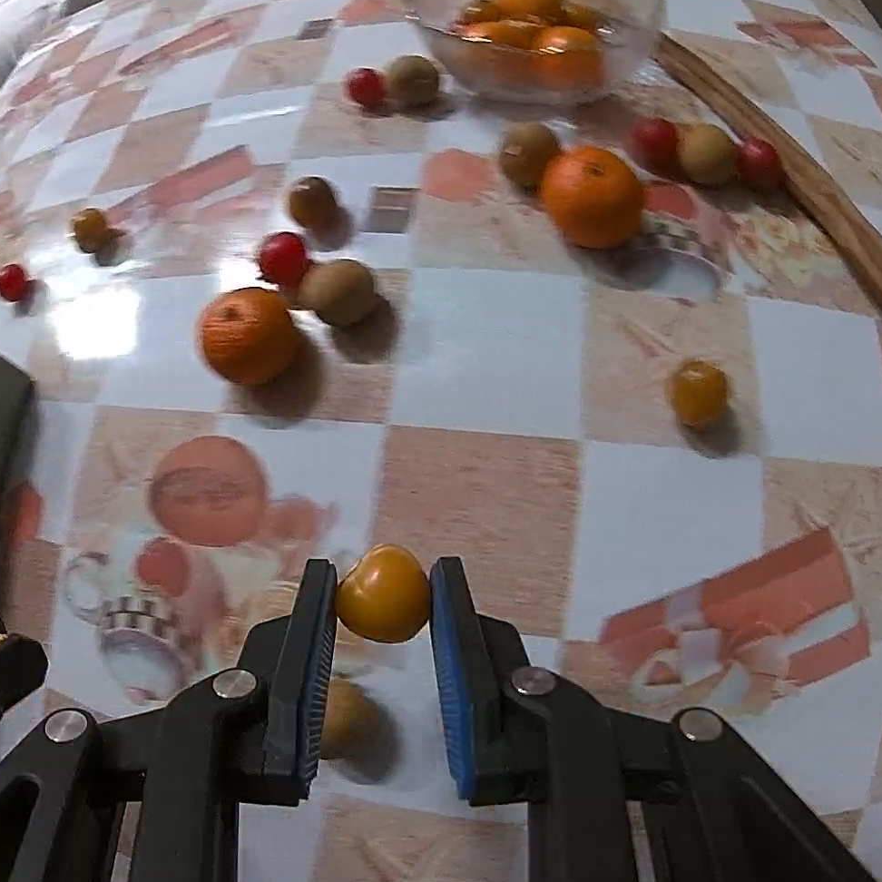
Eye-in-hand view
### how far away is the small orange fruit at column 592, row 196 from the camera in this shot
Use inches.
Roughly 6.7in from the viewpoint.

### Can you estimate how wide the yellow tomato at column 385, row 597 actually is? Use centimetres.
My estimate is 1.9cm.

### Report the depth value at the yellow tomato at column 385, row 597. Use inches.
Approximately 4.2in.

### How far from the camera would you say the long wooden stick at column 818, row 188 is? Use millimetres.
The long wooden stick at column 818, row 188 sits about 166mm away.

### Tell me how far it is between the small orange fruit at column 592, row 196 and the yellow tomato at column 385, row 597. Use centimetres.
Looks like 14.8cm.

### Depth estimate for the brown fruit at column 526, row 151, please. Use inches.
I'd estimate 7.5in.

